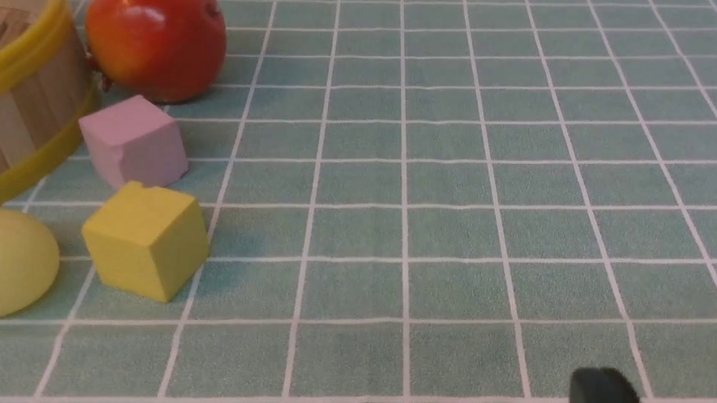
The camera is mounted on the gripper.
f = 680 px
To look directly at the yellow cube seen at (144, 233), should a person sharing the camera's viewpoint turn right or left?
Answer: left
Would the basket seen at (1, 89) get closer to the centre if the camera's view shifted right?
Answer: no
